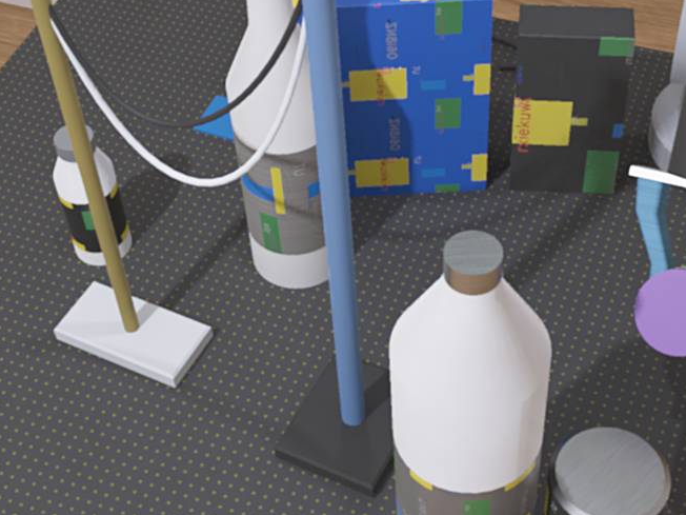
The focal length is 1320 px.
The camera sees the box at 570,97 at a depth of 1.031 meters.
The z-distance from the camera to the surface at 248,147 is 0.953 meters.
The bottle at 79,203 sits 1.031 meters from the camera.
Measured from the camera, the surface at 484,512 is 0.767 meters away.
